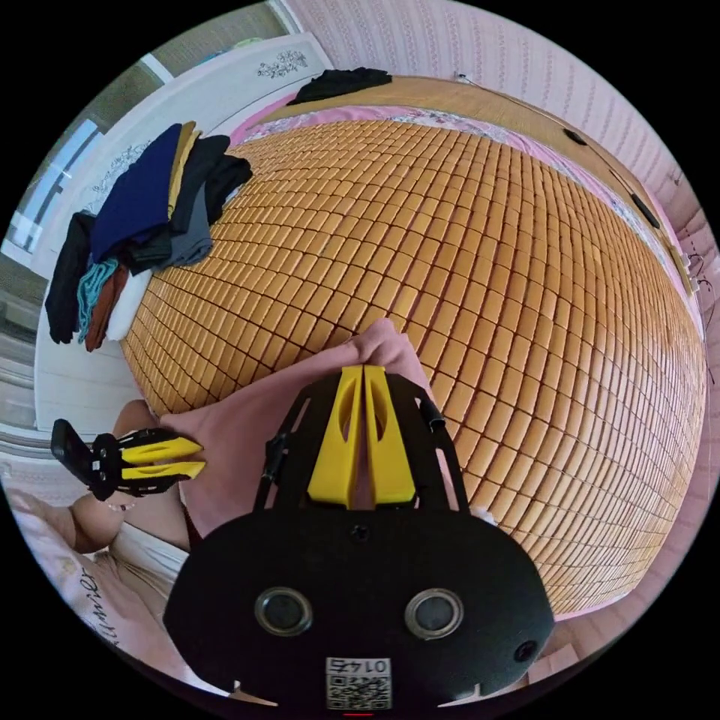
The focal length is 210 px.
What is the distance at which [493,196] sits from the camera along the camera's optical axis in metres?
0.226

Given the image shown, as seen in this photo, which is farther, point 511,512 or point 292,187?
point 292,187

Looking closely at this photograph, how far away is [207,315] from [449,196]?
42.4 centimetres

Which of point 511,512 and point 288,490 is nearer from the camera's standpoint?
point 288,490

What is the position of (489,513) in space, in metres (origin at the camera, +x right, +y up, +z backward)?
(0.135, -0.155, -0.167)

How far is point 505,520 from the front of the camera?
16.1 cm

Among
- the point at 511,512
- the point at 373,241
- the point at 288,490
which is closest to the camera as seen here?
the point at 288,490

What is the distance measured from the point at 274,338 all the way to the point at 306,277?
9.1 centimetres

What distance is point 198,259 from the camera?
31.3 centimetres

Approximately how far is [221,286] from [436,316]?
0.327 meters

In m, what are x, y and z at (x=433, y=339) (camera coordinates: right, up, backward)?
(0.075, 0.029, -0.213)

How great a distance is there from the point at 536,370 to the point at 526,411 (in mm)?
46

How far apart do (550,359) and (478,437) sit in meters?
0.124

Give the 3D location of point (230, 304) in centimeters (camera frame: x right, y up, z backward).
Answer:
(-19.9, 9.5, -27.5)

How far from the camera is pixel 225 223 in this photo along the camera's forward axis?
325 mm

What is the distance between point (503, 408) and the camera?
18.6 cm

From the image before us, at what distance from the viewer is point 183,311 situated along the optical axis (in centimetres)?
30.2

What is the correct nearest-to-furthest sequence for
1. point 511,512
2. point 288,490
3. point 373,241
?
1. point 288,490
2. point 511,512
3. point 373,241

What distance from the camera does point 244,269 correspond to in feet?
0.927

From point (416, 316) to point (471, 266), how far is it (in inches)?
3.86

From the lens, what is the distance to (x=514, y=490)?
167 mm

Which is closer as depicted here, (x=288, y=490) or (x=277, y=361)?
(x=288, y=490)

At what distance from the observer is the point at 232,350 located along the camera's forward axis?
0.260m
